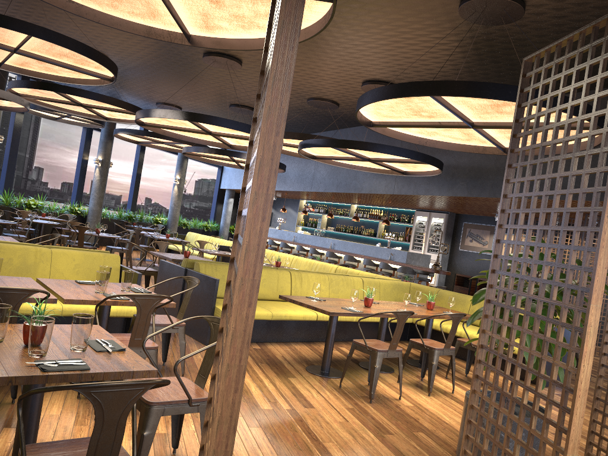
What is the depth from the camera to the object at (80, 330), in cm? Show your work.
Edge pixels: (84, 313), (78, 352)
Real span across the view ≈ 19.4 cm
Apparent span = √((84 - 78)² + (352 - 313)²) = 39 px
Focal length ≈ 530 px
Depth = focal length × real span / apparent span = 530 × 19.4 / 39 = 263.6 cm
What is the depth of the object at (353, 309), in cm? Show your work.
Edge pixels: (343, 306), (362, 312)
Real span across the view ≈ 21.9 cm
Apparent span = √((362 - 343)² + (312 - 306)²) = 20 px
Depth = focal length × real span / apparent span = 530 × 21.9 / 20 = 580.4 cm
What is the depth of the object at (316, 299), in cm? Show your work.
Edge pixels: (305, 296), (326, 300)
Real span across the view ≈ 24.8 cm
Apparent span = √((326 - 305)² + (300 - 296)²) = 21 px
Depth = focal length × real span / apparent span = 530 × 24.8 / 21 = 625.9 cm
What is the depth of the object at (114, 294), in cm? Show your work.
Edge pixels: (103, 295), (129, 298)
Real span across the view ≈ 21.2 cm
Apparent span = √((129 - 103)² + (298 - 295)²) = 26 px
Depth = focal length × real span / apparent span = 530 × 21.2 / 26 = 432.2 cm
